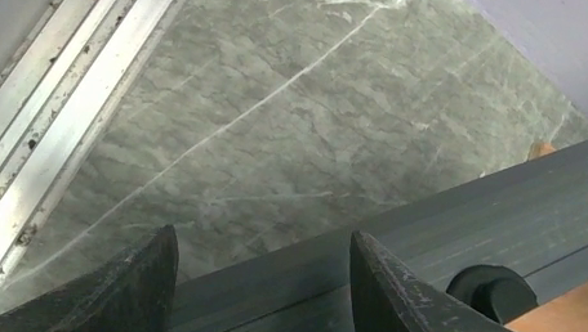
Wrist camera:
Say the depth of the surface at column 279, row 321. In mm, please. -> 150 millimetres
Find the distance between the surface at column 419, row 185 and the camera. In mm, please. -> 452 millimetres
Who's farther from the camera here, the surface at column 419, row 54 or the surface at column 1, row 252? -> the surface at column 419, row 54
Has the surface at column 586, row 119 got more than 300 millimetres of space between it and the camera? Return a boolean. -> true
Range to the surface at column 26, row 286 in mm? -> 320 millimetres
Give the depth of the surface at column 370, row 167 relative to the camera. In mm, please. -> 432 millimetres
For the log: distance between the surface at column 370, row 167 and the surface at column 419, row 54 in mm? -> 106 millimetres
